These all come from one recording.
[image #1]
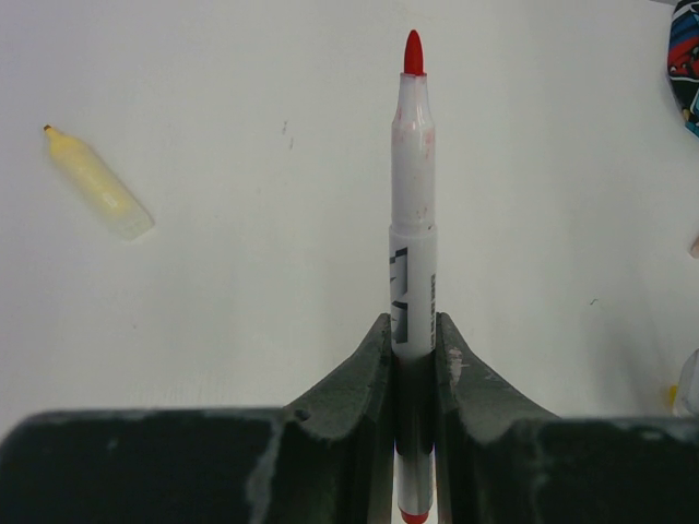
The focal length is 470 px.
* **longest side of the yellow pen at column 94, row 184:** 10.5 cm
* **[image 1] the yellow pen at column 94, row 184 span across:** 2.6 cm
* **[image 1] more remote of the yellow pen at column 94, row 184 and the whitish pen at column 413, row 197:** The yellow pen
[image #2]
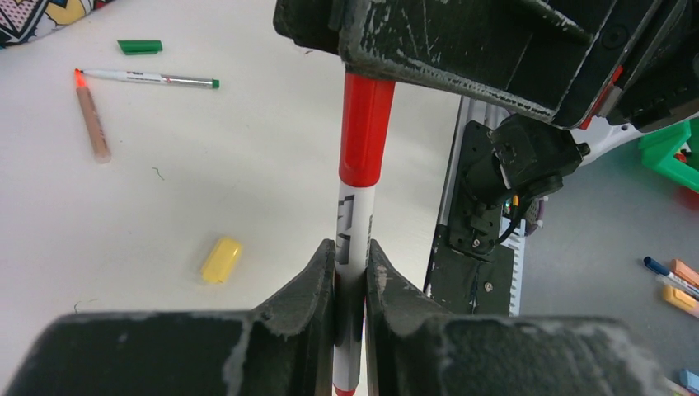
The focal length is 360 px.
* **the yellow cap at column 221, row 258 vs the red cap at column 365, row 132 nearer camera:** The red cap
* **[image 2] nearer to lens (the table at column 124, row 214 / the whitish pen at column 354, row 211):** The whitish pen
